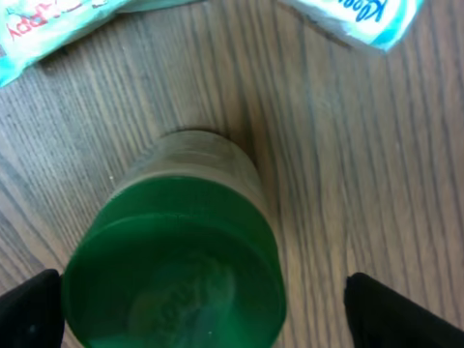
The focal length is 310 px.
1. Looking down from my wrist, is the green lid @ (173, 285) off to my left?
yes
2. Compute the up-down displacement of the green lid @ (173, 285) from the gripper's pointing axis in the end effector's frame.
9 millimeters up
